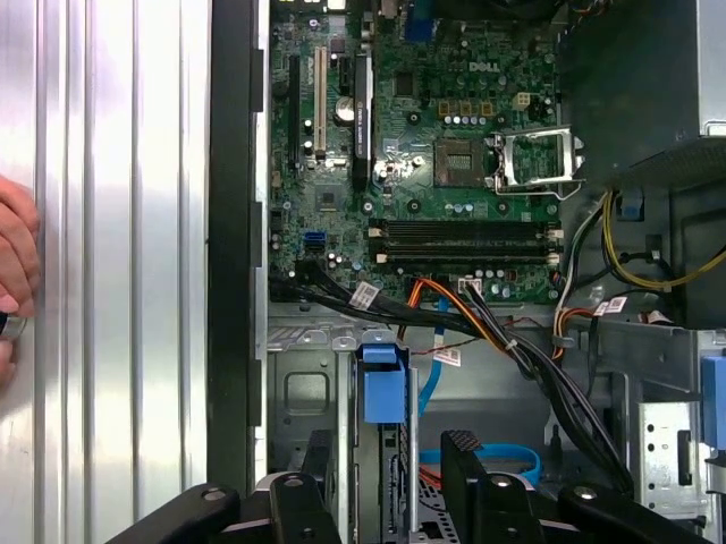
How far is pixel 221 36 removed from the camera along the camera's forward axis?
21.6 centimetres

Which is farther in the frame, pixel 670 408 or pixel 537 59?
pixel 537 59

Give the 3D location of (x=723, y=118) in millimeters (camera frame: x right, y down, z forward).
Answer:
(199, -87, 245)

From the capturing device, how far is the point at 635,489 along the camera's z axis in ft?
0.771

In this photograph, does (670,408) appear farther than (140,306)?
No

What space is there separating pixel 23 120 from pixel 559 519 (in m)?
0.475

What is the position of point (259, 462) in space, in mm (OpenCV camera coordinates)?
(-49, 90, 216)

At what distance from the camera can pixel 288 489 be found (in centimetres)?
10.7

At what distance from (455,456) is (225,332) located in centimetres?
12.2

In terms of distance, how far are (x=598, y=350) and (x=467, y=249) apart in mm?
122

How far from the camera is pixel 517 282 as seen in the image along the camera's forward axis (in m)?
0.380

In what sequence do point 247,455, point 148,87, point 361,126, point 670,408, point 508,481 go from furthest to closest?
point 148,87 > point 361,126 > point 670,408 > point 247,455 > point 508,481

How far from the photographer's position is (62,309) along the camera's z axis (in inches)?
14.86

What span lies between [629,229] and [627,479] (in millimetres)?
230

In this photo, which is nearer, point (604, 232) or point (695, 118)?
point (695, 118)

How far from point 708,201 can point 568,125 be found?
0.128 m

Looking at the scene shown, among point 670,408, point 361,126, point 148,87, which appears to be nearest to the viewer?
point 670,408

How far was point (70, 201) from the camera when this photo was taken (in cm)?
38.1

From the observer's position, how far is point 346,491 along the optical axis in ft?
0.759

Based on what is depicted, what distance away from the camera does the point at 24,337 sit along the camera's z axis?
1.233 feet

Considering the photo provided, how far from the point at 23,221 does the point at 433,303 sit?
0.339 meters

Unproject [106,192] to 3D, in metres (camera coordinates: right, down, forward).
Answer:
(-0.218, -0.073, 0.382)

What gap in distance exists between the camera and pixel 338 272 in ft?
1.216
